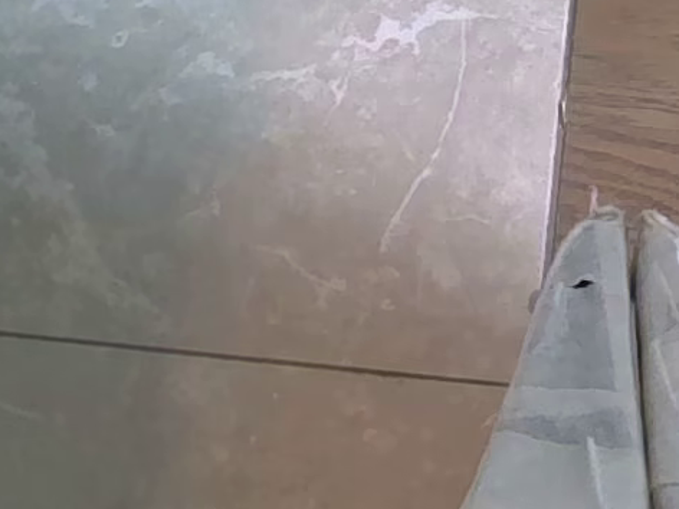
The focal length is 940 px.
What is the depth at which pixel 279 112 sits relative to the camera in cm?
61.2

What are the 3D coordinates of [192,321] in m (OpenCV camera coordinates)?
(-0.087, 0.043, 0.616)

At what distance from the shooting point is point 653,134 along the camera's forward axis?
0.558 m

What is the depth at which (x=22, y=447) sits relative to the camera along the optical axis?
2.098 feet

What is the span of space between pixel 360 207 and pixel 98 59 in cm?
19.3

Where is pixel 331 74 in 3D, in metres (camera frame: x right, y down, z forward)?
(0.000, -0.113, 0.606)

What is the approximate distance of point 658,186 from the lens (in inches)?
21.89

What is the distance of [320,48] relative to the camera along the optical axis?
1.996 feet

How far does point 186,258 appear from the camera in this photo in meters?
0.619

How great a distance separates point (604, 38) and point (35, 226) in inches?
15.00

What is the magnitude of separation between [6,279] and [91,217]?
6.8 cm

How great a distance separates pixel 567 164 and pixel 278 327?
0.686 ft

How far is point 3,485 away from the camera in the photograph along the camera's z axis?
64.2 centimetres

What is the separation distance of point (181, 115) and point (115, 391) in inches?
7.08

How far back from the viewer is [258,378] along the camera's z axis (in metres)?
0.605

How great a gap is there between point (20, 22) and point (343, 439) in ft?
1.109

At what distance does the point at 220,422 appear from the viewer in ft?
1.996

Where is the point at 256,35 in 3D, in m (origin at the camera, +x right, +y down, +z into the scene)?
(-0.047, -0.138, 0.618)
